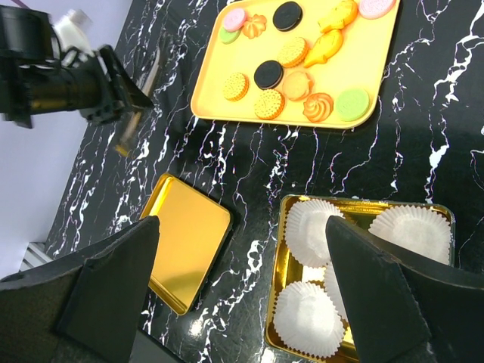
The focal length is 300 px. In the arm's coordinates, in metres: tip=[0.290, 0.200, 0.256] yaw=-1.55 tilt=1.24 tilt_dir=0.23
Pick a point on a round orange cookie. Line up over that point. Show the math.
Round orange cookie: pixel (318, 106)
Going straight down, the gripper lands at: (349, 255)
Gap right in the image ≈ -0.013 m
Gap up in the image ≈ 0.191 m
Image right, in the arm's axes = (cos(yaw), sin(yaw)) = (cos(-1.55), sin(-1.55)) = (0.021, -1.000)
Image up, in the arm's axes = (-sin(yaw), cos(yaw)) = (1.000, 0.021)
Move = gap right × image right + gap up × image up = -0.013 × (0.021, -1.000) + 0.191 × (1.000, 0.021) = (0.191, 0.017) m
Goal = tip + move = (0.290, 0.200) + (0.191, 0.017) = (0.481, 0.217) m
Length of the move = √(0.191² + 0.017²) = 0.192 m
Lined up before the move (within 0.02 m)? 0.192 ≥ 0.02, so no
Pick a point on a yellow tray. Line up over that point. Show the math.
Yellow tray: pixel (357, 66)
Going straight down, the gripper lands at: (349, 255)
Gap right in the image ≈ 0.041 m
Gap up in the image ≈ 0.241 m
Image right, in the arm's axes = (cos(yaw), sin(yaw)) = (cos(-1.55), sin(-1.55)) = (0.021, -1.000)
Image up, in the arm's axes = (-sin(yaw), cos(yaw)) = (1.000, 0.021)
Move = gap right × image right + gap up × image up = 0.041 × (0.021, -1.000) + 0.241 × (1.000, 0.021) = (0.242, -0.036) m
Goal = tip + move = (0.290, 0.200) + (0.242, -0.036) = (0.532, 0.164) m
Length of the move = √(0.242² + (-0.036)²) = 0.245 m
Lined up before the move (within 0.02 m)? 0.245 ≥ 0.02, so no
